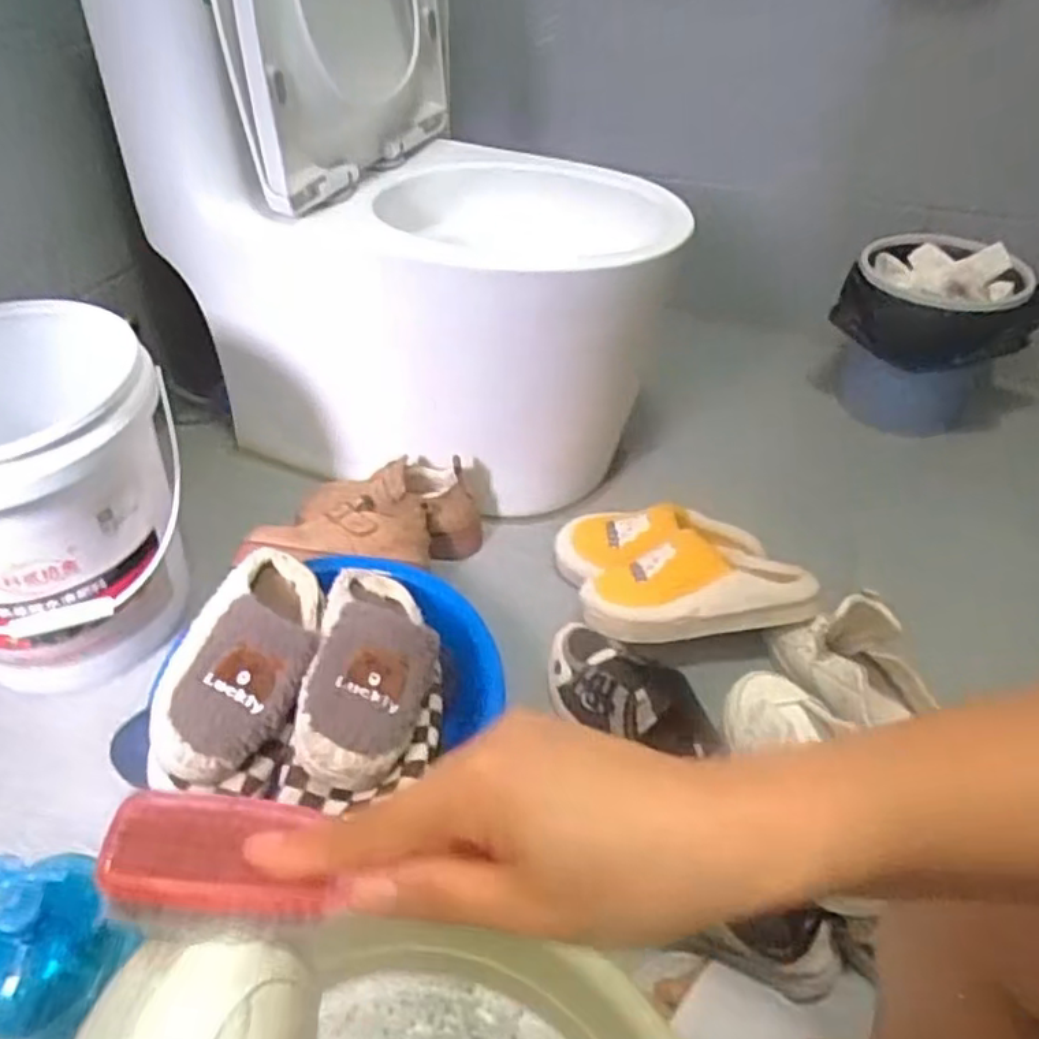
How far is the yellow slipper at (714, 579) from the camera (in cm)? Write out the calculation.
Edges: (580, 609), (814, 576)
Actual size across the view ≈ 26.0 cm
Size in the image = √((814 − 580)² + (609 − 576)²) = 236 px
Focal length ≈ 820 px
Distance from the camera = focal length × actual size ÷ size in the image = 820 × 26.0 ÷ 236 = 90.3 cm
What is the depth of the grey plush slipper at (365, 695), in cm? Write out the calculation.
Edges: (393, 578), (331, 791)
Actual size across the view ≈ 20.6 cm
Size in the image = √((393 − 331)² + (791 − 578)²) = 222 px
Distance from the camera = focal length × actual size ÷ size in the image = 820 × 20.6 ÷ 222 = 76.1 cm
